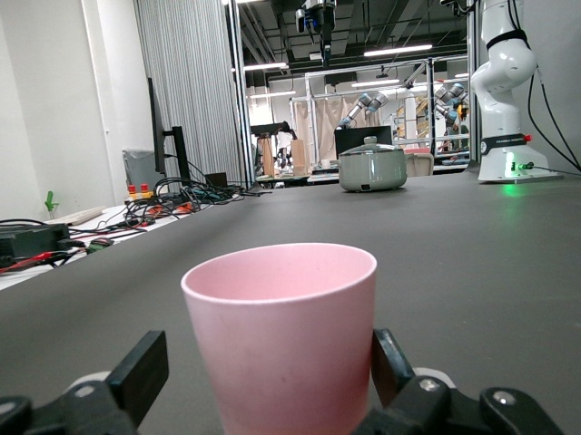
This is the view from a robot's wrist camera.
The gap from the gripper tips to the cup @ (280,334) is around 5.8cm.
